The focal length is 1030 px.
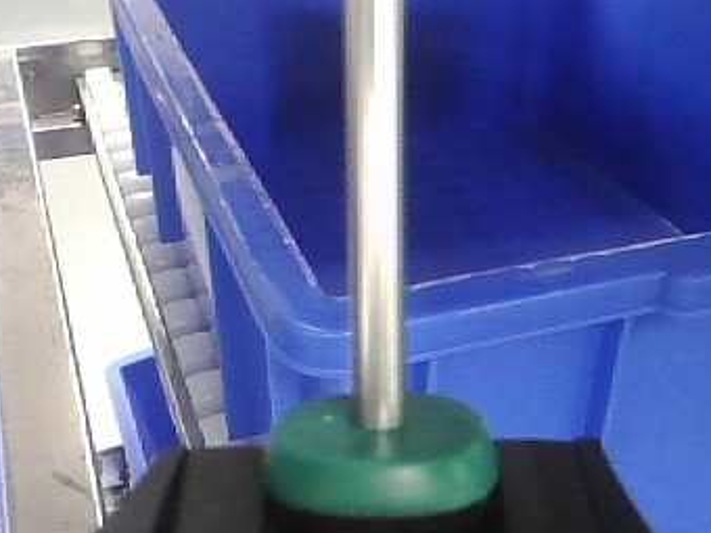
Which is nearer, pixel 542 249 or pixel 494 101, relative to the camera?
pixel 542 249

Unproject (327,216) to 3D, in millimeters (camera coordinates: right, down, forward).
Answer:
(-19, -34, 682)

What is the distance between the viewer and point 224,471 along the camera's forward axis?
11.4cm

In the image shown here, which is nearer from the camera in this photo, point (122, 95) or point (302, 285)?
point (302, 285)

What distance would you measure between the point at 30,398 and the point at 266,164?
29.8 cm

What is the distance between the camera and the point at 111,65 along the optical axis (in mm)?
982

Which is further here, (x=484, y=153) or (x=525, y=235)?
(x=484, y=153)

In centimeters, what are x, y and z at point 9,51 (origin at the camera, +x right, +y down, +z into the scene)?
(-31.1, -19.5, 93.5)

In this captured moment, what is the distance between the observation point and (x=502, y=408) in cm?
32.9

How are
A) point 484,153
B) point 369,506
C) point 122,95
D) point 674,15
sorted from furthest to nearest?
point 122,95
point 484,153
point 674,15
point 369,506

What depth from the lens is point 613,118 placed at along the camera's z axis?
728mm

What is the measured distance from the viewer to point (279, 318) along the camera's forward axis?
11.54 inches

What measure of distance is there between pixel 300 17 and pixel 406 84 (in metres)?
0.101

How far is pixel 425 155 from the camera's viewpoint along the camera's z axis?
75.6 centimetres

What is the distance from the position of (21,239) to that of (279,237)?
0.353 m

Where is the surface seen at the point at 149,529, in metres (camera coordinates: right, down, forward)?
(-0.019, 0.025, 0.097)

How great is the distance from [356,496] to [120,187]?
691 mm

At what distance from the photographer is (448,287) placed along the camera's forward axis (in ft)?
0.981

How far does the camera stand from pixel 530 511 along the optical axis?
0.103 metres

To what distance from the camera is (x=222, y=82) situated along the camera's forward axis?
2.347 ft

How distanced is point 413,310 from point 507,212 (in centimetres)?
41.7

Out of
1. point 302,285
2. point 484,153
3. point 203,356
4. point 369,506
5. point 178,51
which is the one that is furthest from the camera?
point 484,153

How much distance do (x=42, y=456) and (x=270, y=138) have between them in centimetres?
34.8
